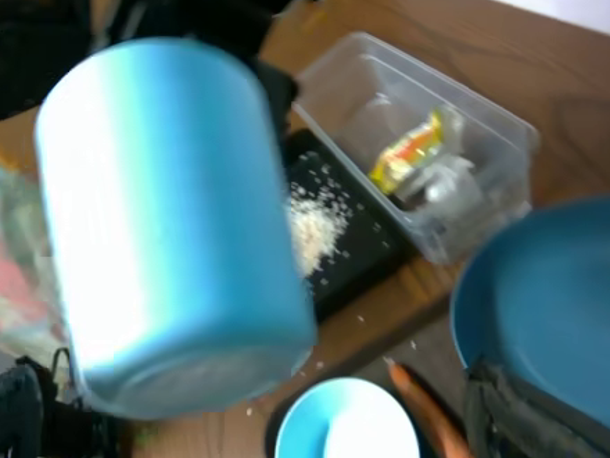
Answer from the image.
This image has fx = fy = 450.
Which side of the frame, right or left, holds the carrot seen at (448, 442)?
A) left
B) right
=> B
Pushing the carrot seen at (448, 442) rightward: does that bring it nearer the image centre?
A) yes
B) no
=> B
